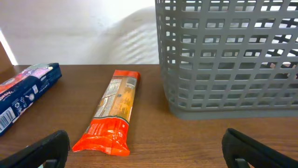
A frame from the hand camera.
The image puts the orange packet located at (112, 112) at a depth of 31.3 centimetres.
The range from the camera to point (100, 44) is 58.5 centimetres.
The offset in depth of point (250, 128) relative to point (197, 67) is 7.5 centimetres.
The camera sees point (103, 30) at a depth of 55.7 centimetres.
